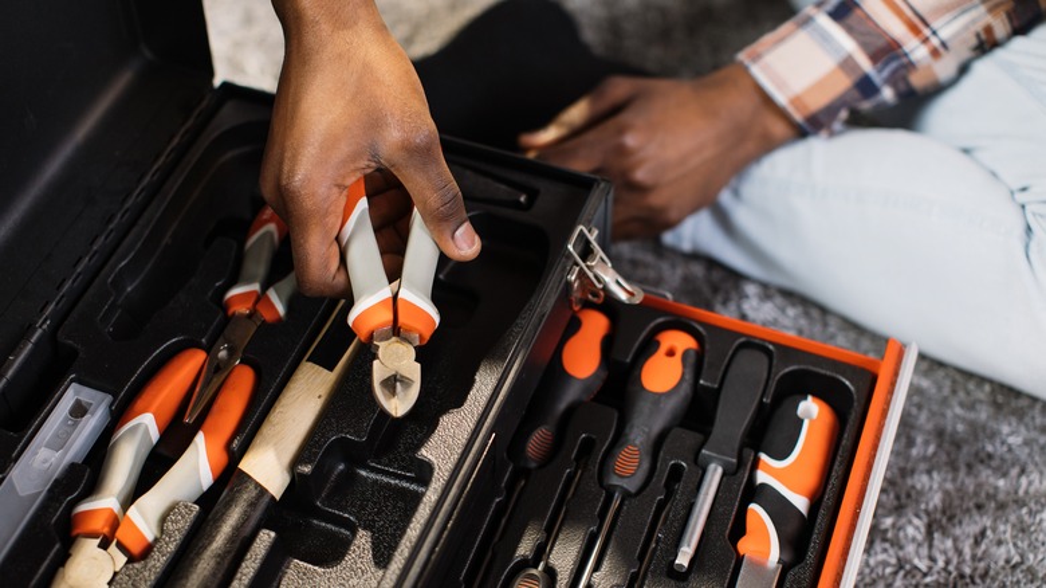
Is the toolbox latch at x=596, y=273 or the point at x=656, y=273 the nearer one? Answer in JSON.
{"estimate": "toolbox latch at x=596, y=273"}
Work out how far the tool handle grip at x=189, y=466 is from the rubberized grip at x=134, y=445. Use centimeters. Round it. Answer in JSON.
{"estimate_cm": 3}
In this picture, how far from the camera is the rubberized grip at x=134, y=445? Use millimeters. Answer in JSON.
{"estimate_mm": 942}
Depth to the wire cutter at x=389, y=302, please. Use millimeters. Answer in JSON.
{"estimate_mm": 933}
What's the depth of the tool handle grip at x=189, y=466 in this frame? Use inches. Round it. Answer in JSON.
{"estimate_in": 37}
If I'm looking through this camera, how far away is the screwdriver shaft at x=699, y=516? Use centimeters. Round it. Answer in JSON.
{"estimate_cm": 98}
